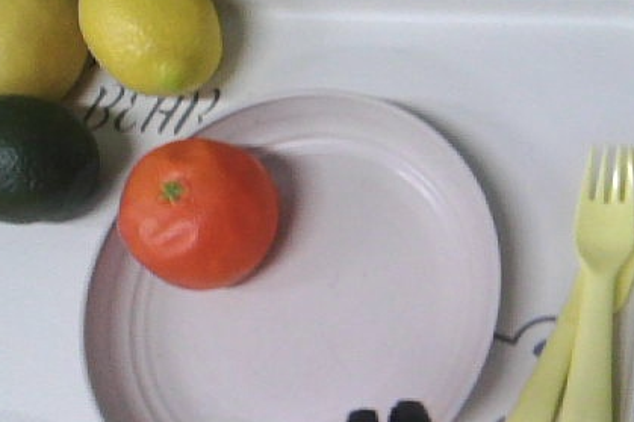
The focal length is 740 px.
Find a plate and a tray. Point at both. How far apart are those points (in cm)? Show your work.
Plate: at (227, 389), depth ≈ 34.9 cm
Tray: at (530, 79), depth ≈ 35.0 cm
Difference in the image plane ≈ 20.3 cm
Depth difference = 35.0 - 34.9 = 0.1 cm
Total distance = √(difference in the image plane² + depth difference²) = √(20.3² + 0.1²) = 20.3 cm
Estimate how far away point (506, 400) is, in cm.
31.0
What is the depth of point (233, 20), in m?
0.409
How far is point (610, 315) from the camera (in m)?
0.298
